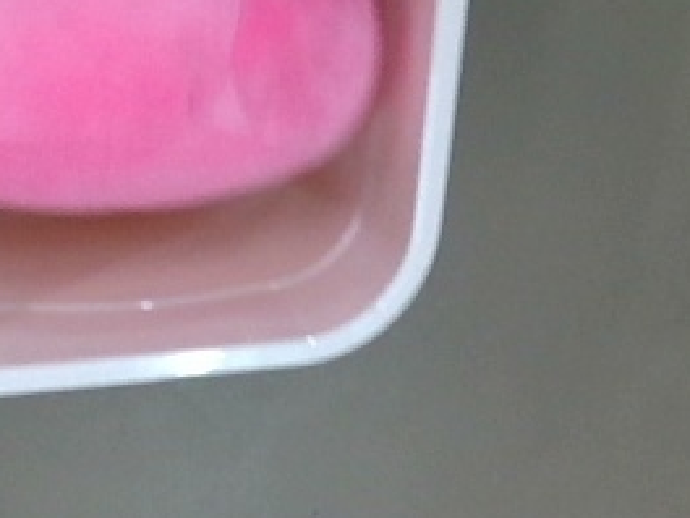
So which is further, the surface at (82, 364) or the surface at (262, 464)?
the surface at (262, 464)

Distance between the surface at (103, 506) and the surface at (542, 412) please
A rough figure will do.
29 cm

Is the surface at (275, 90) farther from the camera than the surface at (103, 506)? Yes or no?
no

